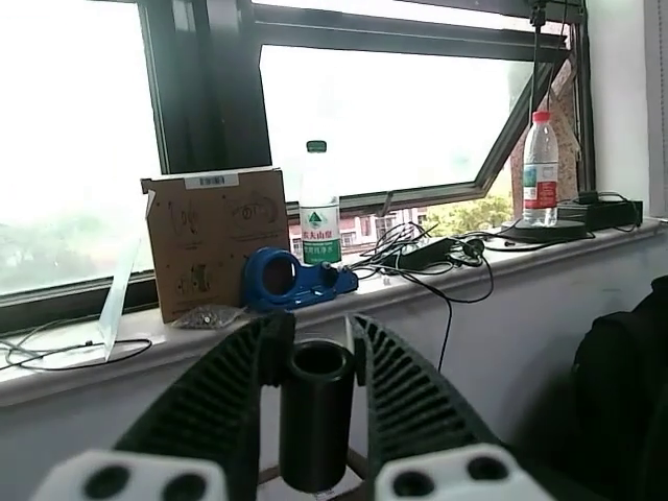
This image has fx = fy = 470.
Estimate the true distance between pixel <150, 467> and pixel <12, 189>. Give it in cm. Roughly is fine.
79 centimeters

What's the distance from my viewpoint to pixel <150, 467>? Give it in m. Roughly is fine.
0.07 meters

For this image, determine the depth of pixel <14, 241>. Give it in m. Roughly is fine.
0.71 meters

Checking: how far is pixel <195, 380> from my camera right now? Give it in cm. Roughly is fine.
10 centimeters

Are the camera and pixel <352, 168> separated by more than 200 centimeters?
Nope

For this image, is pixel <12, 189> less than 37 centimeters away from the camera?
Nope

